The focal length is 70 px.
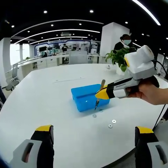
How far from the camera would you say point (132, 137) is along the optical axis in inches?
6.59

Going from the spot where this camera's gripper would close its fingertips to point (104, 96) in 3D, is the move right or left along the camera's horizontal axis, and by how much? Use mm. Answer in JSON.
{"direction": "right", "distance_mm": 36}

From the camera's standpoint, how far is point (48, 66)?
7.485 feet

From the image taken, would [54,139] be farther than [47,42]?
No

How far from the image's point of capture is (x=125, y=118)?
25.1cm

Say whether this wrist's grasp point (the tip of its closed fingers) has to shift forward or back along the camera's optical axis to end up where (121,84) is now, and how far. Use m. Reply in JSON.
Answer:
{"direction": "forward", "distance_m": 0.066}

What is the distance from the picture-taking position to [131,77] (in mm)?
179

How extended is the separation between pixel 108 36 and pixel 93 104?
10.192ft

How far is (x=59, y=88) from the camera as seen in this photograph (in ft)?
1.537

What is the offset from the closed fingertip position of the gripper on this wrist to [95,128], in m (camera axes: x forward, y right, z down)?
(0.117, 0.016, 0.086)

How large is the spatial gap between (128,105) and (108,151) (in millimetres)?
253

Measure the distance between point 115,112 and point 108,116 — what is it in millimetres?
41

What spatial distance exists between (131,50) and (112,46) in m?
2.289

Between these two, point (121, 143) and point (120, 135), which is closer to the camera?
point (121, 143)

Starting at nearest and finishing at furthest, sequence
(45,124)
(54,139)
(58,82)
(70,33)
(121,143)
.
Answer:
(121,143) → (54,139) → (45,124) → (58,82) → (70,33)

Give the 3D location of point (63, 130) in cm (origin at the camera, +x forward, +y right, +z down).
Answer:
(21.7, -7.9, 15.8)

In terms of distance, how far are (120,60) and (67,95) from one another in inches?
23.03

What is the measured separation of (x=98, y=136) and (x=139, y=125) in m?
0.177

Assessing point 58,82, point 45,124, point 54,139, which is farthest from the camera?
point 58,82

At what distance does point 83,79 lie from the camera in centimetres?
59.5

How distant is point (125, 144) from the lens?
15.1 centimetres

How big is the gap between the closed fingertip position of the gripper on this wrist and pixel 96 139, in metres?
0.132

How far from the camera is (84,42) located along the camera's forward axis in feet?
15.419

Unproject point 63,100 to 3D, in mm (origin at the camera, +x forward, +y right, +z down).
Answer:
(363, -104, 84)

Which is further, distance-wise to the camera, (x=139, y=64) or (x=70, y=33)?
(x=70, y=33)

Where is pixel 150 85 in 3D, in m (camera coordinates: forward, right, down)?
(0.129, 0.161, 0.001)

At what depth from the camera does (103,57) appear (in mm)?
3030
